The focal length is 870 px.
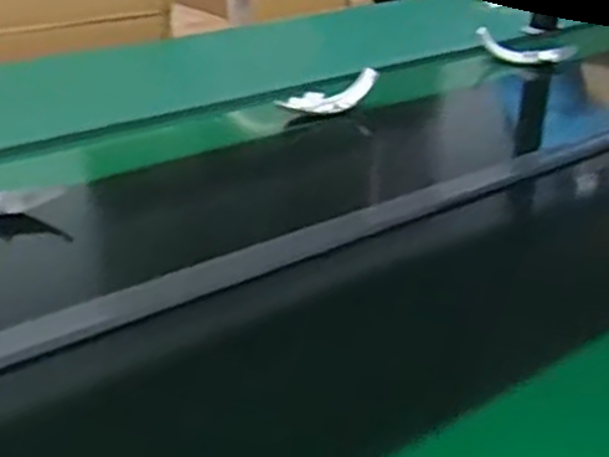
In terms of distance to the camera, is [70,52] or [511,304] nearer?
[70,52]

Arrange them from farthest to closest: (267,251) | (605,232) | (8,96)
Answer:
1. (605,232)
2. (8,96)
3. (267,251)

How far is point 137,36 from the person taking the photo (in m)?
1.701

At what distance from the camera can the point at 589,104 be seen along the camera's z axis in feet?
7.491

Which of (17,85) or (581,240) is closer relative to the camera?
(17,85)

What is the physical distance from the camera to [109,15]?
1701mm

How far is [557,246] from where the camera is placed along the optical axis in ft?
7.125

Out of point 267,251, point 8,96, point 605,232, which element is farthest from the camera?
point 605,232

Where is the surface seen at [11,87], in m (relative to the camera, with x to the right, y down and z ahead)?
(-0.517, -0.249, 1.552)

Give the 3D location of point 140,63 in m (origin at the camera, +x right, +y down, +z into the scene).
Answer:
(-0.311, -0.312, 1.661)

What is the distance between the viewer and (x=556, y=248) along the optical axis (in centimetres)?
217.7

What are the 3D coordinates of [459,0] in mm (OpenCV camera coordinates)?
(305, -448, 1703)

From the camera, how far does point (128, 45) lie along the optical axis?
1687 millimetres

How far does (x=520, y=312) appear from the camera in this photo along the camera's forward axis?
7.400 feet

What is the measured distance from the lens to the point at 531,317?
88.27 inches

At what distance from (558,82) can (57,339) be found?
1867 mm

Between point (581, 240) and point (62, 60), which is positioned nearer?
point (62, 60)

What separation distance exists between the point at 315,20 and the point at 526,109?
1.585 ft

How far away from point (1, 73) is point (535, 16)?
100.2 centimetres

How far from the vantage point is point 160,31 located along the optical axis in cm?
171.7

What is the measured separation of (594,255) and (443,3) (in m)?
0.780

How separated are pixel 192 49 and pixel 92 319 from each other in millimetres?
1024

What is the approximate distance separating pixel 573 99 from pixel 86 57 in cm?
131.1
